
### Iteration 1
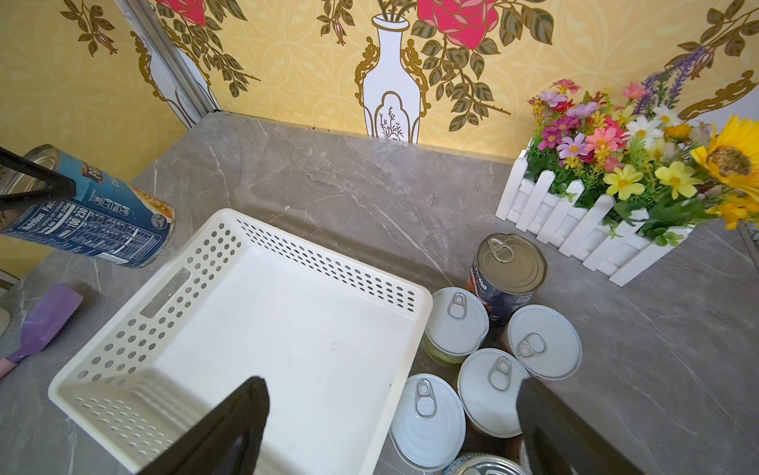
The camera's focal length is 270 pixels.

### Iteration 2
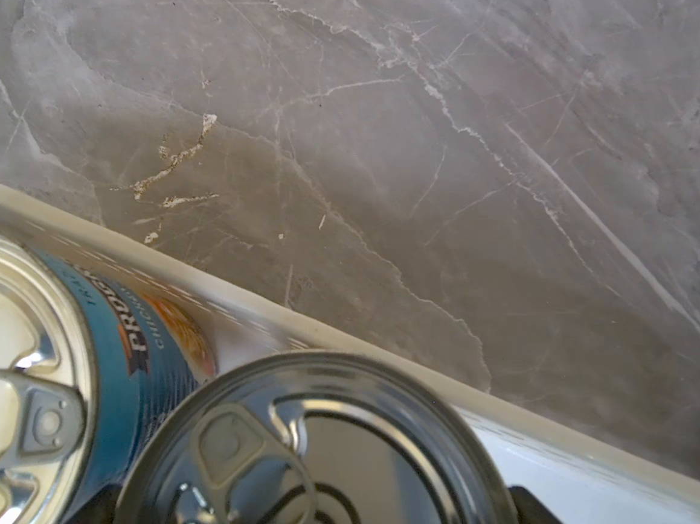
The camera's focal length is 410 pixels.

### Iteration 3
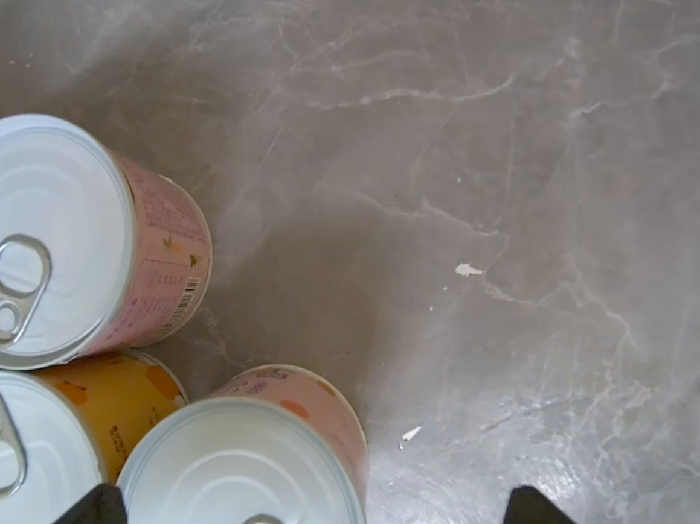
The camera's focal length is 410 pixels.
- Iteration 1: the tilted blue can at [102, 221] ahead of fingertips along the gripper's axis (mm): 174
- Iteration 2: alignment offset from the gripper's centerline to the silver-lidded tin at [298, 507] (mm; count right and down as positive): [-2, -14]
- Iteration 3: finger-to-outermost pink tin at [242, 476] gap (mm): 28
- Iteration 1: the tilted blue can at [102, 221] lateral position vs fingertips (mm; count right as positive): -279
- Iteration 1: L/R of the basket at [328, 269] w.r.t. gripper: left
